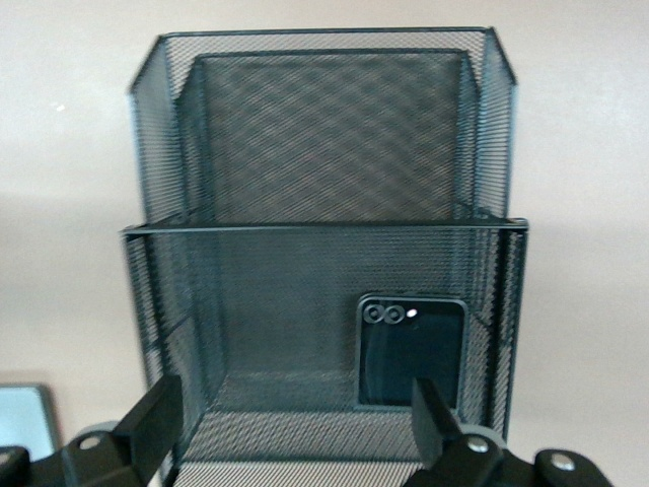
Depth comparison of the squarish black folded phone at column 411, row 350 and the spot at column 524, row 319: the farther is the spot at column 524, row 319.
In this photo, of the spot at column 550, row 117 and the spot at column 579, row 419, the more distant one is the spot at column 579, row 419.
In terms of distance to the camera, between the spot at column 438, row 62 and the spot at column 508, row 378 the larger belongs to the spot at column 438, row 62.
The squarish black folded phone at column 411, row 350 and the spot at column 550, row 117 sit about 261 mm from each other.
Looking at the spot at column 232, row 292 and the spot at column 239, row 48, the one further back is the spot at column 232, row 292.
